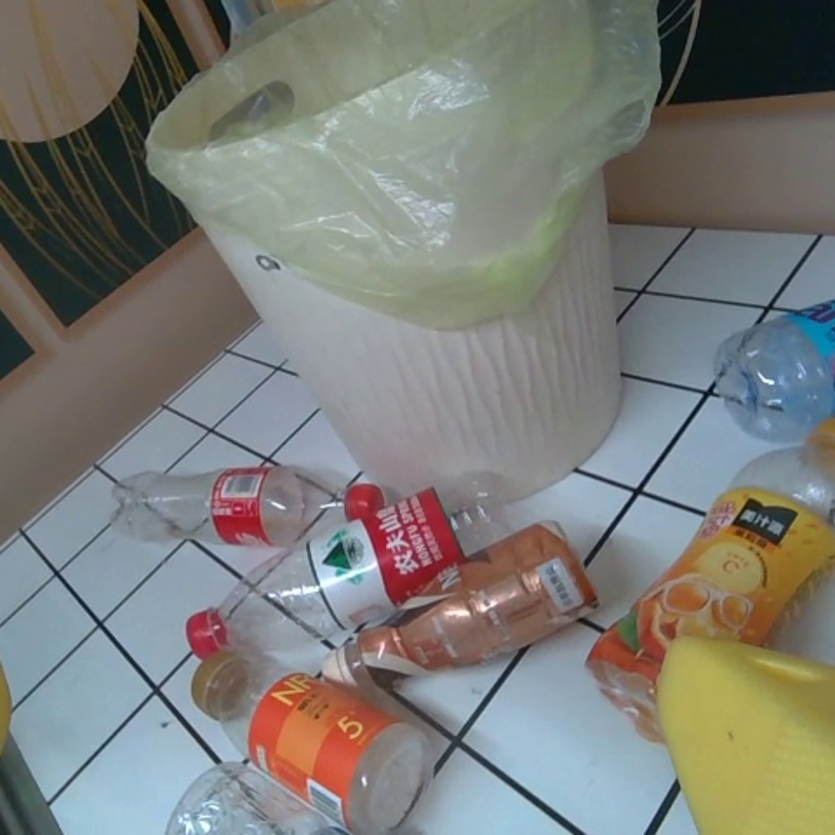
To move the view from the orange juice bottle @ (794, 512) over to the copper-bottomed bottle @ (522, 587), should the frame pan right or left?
left
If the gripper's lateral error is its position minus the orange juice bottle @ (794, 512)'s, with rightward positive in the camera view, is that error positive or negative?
negative
